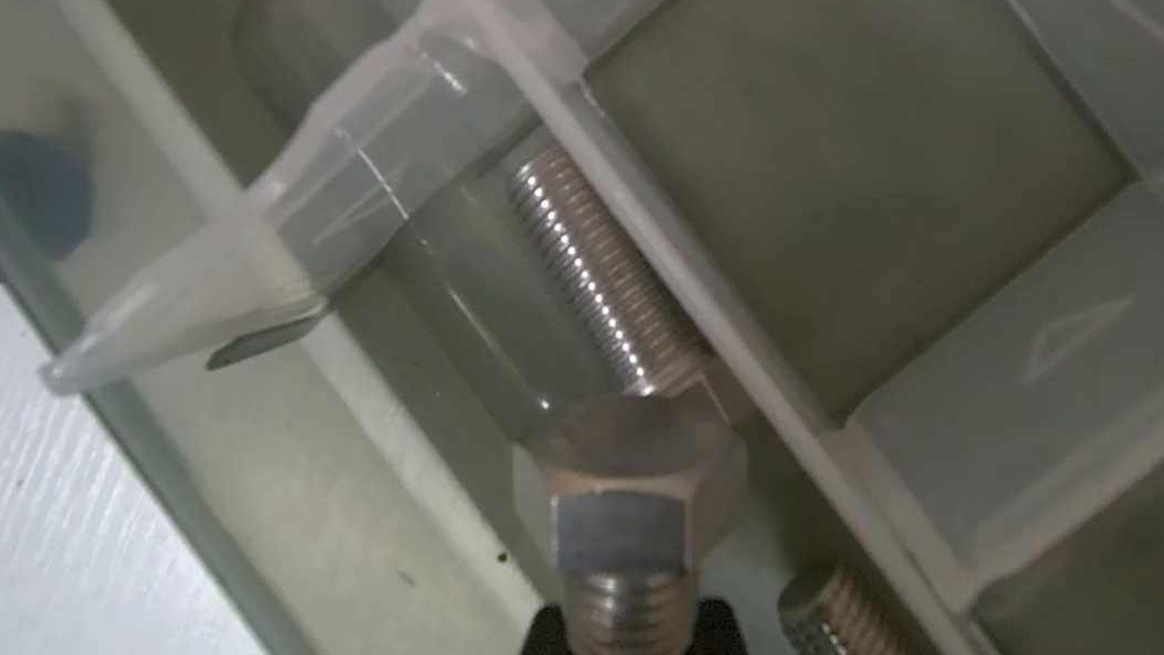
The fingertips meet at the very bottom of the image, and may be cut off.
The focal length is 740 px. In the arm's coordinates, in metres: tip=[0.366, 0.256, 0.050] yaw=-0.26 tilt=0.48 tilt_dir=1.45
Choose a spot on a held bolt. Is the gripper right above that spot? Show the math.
Held bolt: at (632, 497)
Where the gripper would land: (627, 644)
Gap right in the picture ≈ 0.002 m
Gap up in the picture ≈ 0.024 m
Picture right, in the arm's axes = (cos(yaw), sin(yaw)) = (cos(-0.26), sin(-0.26)) = (0.966, -0.257)
Picture up, in the arm's axes = (-sin(yaw), cos(yaw)) = (0.257, 0.966)
Move = gap right * picture right + gap up * picture up = 0.002 * (0.966, -0.257) + 0.024 * (0.257, 0.966) = (0.008, 0.023) m
New position = tip + move = (0.366, 0.256) + (0.008, 0.023) = (0.374, 0.279) m
Length of the move = sqrt(0.008^2 + 0.023^2) = 0.024 m
Lined up (within 0.02 m)? 0.024 >= 0.02, so no
